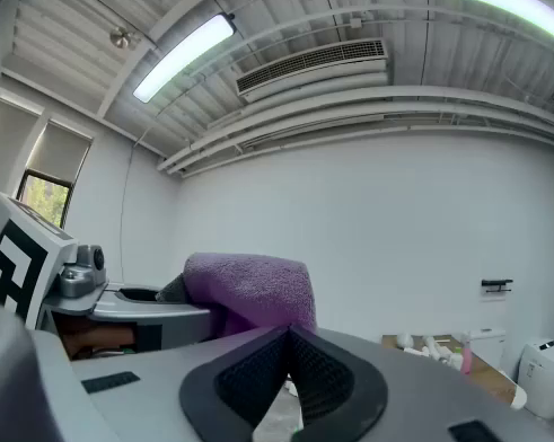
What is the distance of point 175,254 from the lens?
242.5 cm

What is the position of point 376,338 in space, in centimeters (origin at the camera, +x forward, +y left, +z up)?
(102.4, -77.9, -91.4)

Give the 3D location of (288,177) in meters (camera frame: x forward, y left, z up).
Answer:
(1.839, -0.119, 0.472)

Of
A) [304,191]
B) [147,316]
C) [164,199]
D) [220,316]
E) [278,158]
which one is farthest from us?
[164,199]

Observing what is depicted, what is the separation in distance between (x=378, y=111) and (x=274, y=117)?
3.289ft

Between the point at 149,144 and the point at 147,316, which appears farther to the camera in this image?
the point at 149,144

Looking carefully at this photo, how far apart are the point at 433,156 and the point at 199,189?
9.708 feet

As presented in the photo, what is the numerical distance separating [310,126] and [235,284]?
1.961 meters

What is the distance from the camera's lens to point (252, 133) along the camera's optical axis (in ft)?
5.842

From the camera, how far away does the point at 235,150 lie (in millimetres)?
2278

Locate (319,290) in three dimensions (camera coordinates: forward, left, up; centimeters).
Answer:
(135.5, -36.6, -59.3)

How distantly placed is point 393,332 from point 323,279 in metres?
0.725

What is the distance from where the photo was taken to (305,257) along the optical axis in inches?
59.15

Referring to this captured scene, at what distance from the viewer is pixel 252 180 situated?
2067 mm

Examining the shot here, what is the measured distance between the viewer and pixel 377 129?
1.426m

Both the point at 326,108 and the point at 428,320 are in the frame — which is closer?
the point at 428,320

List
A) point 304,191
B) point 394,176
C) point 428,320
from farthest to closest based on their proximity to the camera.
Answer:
1. point 304,191
2. point 394,176
3. point 428,320

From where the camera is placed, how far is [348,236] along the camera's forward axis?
138.2 cm

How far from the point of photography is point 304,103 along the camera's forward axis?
1.360 metres

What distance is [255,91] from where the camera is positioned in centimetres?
141.8

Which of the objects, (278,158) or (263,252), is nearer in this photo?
(263,252)

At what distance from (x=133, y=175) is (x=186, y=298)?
3.019 metres

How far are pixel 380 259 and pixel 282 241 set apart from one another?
2.961 ft
